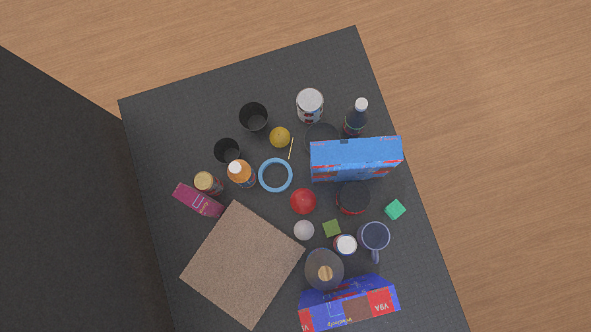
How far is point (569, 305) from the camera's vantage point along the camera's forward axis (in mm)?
1696

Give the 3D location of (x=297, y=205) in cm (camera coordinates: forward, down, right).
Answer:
(110.1, 10.6, 0.6)

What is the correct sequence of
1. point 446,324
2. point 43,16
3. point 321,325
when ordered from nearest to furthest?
1. point 321,325
2. point 446,324
3. point 43,16

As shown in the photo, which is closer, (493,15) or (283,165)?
(283,165)

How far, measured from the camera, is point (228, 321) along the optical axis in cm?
111.7

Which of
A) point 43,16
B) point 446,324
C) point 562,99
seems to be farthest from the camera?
point 43,16

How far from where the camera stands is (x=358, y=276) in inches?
43.52

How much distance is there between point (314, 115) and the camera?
3.690 ft

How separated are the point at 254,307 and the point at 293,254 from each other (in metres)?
0.17

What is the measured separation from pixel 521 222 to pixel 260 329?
1265mm

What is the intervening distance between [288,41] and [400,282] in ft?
4.19

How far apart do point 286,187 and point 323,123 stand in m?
0.21

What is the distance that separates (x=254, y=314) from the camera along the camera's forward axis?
1.06 m

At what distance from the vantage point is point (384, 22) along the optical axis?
1.94m

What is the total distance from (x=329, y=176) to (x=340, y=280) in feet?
0.92

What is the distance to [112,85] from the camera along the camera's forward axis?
194.4 cm

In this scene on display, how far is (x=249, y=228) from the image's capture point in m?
1.10

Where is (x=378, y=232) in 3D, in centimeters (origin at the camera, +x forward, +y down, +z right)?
(113.8, 18.5, 23.2)

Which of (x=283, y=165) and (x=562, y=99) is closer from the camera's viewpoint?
(x=283, y=165)

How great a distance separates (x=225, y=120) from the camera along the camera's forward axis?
1216 mm

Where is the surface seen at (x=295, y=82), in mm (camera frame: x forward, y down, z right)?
(1227, -253, -1)

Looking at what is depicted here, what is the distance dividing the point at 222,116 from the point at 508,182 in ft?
4.29
